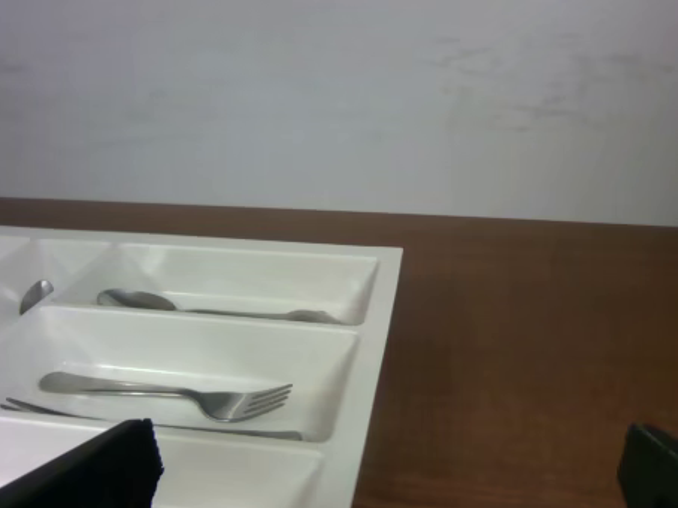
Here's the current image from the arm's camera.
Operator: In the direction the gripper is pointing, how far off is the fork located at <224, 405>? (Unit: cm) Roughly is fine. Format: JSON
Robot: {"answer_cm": 19}
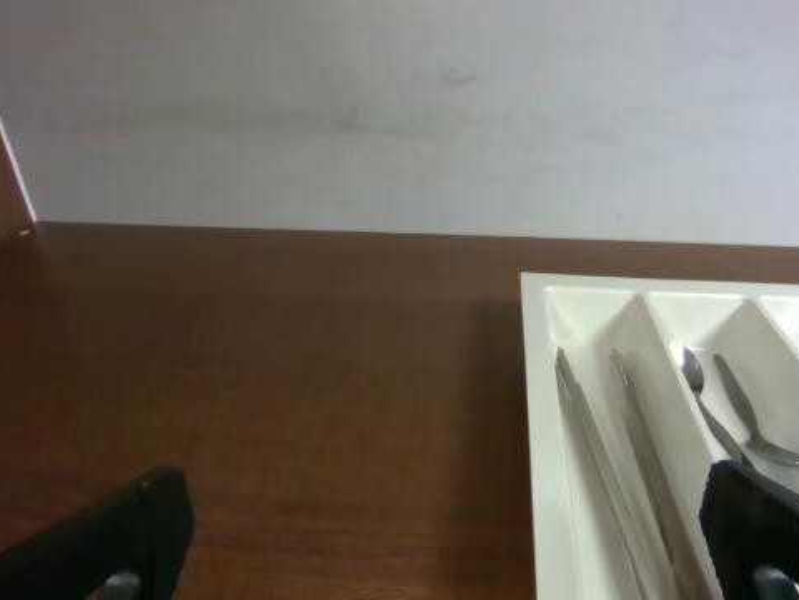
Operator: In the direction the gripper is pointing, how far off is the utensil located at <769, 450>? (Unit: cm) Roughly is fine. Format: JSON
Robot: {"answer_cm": 18}
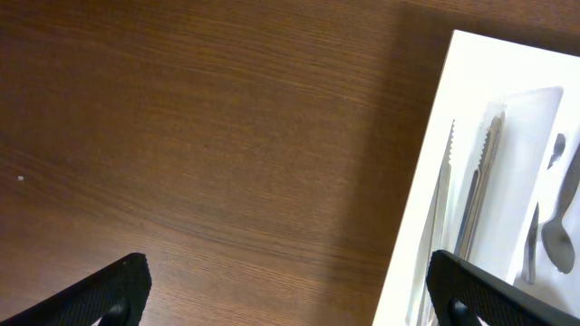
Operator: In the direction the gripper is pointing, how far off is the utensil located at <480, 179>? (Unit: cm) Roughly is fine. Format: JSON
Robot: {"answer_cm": 17}
